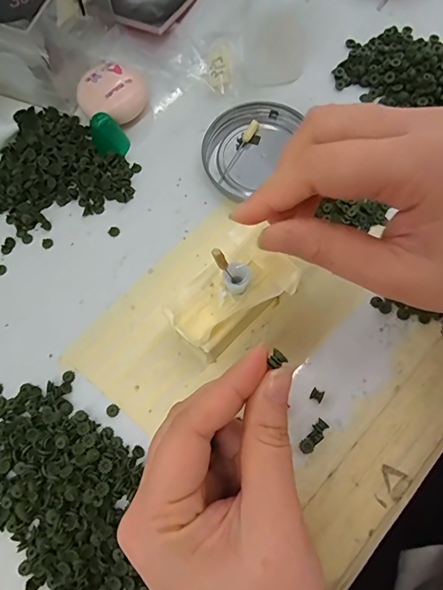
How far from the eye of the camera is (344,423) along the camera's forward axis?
23.8 centimetres

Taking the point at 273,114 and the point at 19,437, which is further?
the point at 273,114

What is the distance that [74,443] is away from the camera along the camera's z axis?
0.760ft

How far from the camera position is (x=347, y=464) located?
0.231 meters

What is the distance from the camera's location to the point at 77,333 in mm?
262

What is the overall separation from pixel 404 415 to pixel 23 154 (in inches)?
11.69

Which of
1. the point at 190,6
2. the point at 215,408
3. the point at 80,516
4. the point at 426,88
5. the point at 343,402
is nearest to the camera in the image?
the point at 215,408

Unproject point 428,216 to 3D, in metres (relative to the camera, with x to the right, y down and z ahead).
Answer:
(0.074, -0.028, 0.151)

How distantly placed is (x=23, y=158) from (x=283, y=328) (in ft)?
0.692

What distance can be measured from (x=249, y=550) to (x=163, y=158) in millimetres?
245

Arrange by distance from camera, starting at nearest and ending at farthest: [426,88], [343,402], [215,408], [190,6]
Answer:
[215,408]
[343,402]
[426,88]
[190,6]

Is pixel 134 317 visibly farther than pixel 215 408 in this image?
Yes

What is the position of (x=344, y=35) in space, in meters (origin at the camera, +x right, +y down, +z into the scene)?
(0.094, -0.200, 0.323)

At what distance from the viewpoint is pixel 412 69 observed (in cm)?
29.4

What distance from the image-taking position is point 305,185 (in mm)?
160

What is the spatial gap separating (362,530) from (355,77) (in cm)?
29.6

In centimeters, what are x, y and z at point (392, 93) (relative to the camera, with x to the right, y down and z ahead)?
(12.3, -14.4, 30.1)

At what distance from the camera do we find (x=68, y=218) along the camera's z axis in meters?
0.286

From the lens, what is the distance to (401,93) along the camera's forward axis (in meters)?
0.298

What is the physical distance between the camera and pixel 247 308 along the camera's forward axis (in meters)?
0.227

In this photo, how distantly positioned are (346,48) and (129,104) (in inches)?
6.74

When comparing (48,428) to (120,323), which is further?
(120,323)

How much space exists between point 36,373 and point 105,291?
64 millimetres
